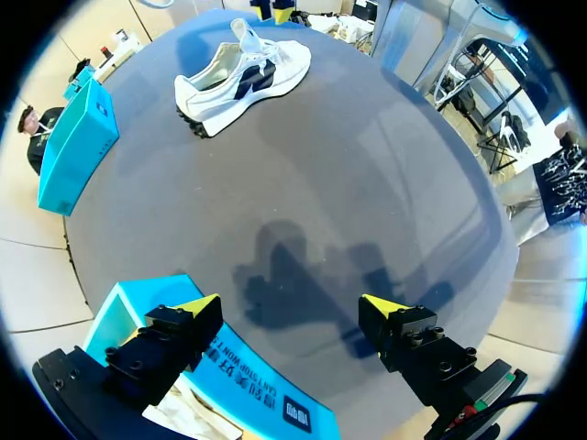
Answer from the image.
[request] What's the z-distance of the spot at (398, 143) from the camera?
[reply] 30.0cm
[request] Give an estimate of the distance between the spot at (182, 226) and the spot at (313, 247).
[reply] 20.7cm
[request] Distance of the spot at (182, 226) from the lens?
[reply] 27.4cm
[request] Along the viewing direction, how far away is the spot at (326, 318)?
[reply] 25.5cm
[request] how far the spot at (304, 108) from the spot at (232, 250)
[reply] 27.4cm
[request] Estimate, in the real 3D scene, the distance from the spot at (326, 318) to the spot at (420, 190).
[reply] 26.8cm
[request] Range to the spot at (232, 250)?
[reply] 26.9cm
